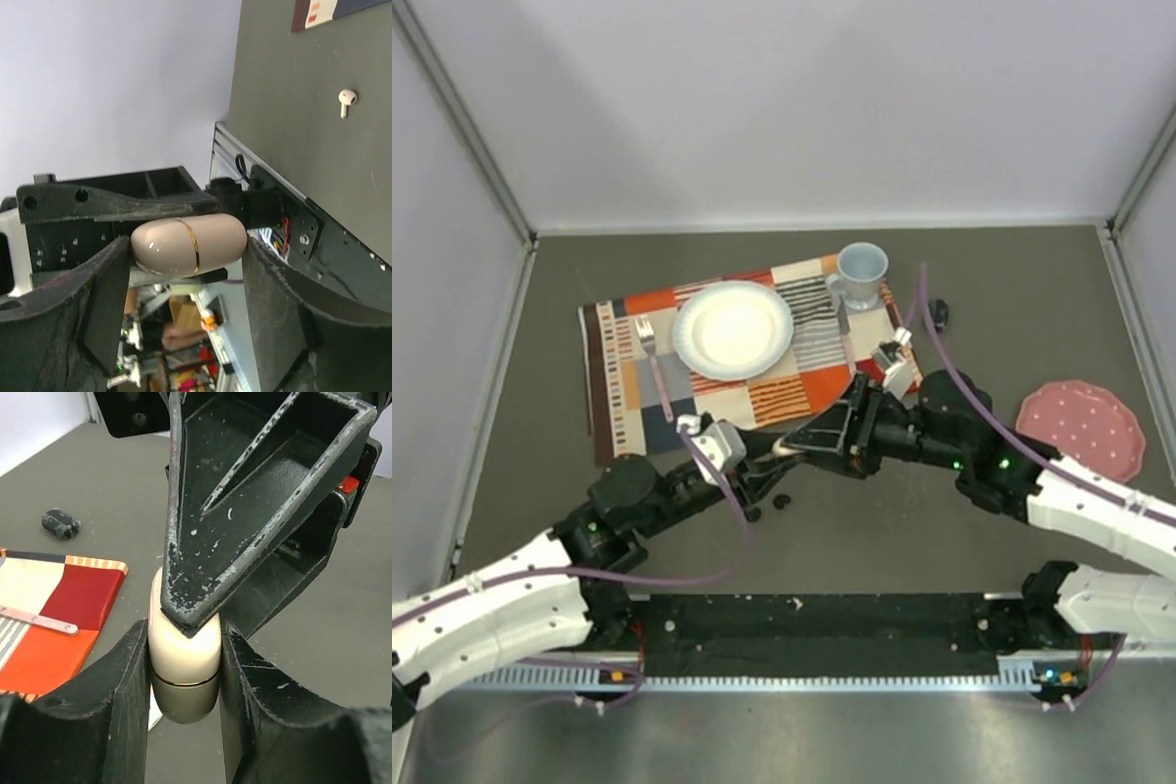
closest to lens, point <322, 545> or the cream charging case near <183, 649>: cream charging case near <183, 649>
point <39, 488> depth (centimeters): 67
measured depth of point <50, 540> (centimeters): 56
